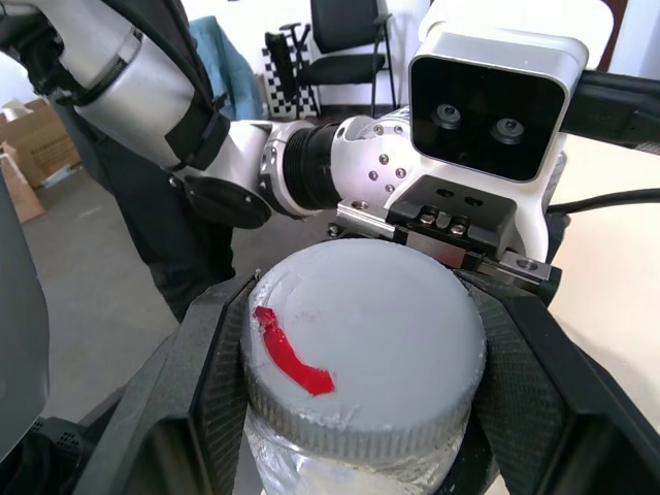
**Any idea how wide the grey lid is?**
approx. 1.8 inches

